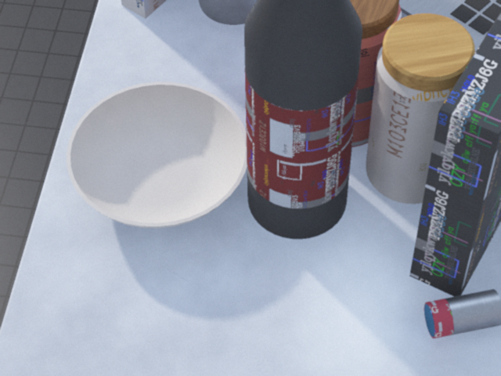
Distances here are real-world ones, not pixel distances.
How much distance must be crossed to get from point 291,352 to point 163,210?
0.152 meters

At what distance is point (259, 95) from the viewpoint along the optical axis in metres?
0.801

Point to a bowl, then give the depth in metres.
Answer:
(157,154), 0.958 metres

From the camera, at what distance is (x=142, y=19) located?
104.9 centimetres

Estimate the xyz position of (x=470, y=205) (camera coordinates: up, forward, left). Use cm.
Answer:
(-1.1, 79.4, -14.3)

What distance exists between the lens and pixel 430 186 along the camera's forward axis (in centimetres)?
80.1

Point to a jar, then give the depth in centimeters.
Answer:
[412,100], 83.1 centimeters

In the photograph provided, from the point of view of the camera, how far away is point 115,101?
95.7cm

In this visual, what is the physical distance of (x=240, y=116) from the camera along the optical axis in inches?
38.77

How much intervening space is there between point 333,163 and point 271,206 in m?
0.065

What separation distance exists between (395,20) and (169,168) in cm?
21.0

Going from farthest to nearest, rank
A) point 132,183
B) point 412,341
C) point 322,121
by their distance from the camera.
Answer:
point 132,183 → point 412,341 → point 322,121

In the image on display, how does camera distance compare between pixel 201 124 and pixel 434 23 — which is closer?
pixel 434 23

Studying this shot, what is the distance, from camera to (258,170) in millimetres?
868

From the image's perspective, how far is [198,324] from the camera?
34.34 inches

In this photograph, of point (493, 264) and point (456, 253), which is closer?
point (456, 253)

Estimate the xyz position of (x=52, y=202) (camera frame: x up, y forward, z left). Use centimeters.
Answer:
(-1.1, 93.7, 15.1)

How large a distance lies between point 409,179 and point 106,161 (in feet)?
0.768

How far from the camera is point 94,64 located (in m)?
1.019
